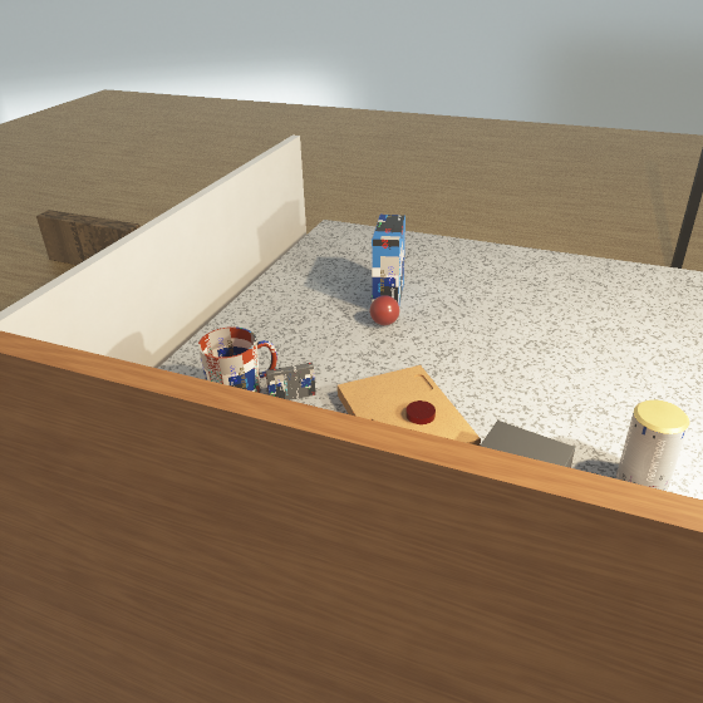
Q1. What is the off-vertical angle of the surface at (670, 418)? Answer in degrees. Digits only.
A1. 90

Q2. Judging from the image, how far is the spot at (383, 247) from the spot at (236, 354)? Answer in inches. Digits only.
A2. 13.5

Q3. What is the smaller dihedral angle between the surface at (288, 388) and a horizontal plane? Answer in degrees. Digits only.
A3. 90

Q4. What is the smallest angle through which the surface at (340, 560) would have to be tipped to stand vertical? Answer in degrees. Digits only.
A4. 0

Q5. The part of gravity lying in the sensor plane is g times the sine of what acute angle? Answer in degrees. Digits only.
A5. 56

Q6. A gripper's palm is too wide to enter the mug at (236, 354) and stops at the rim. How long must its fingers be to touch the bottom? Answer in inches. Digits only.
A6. 3.6

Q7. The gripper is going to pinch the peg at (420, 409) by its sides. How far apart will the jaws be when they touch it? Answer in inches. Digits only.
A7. 1.7

